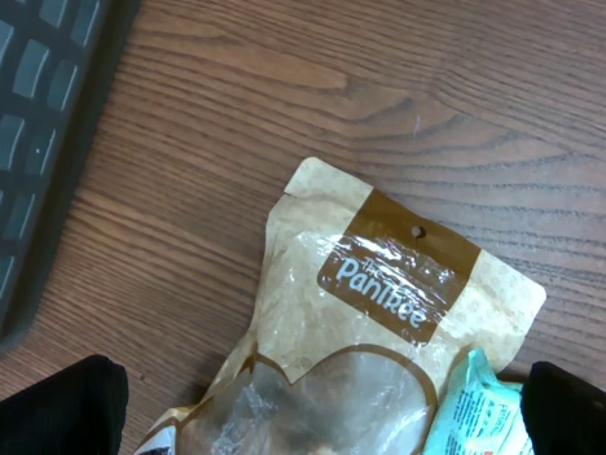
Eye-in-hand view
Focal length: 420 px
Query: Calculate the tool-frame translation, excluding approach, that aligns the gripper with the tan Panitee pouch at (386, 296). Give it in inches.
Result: Right by 1.4 inches / down by 2.2 inches
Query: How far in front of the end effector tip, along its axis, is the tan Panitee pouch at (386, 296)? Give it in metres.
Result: 0.114 metres
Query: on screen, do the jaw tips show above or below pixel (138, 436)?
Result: Above
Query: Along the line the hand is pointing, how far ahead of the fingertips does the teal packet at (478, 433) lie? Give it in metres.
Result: 0.070 metres
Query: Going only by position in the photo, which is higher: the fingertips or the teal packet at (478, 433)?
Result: The fingertips
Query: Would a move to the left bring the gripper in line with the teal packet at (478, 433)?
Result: No
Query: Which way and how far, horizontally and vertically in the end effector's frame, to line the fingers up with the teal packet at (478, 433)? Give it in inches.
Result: Right by 3.1 inches / down by 4.2 inches
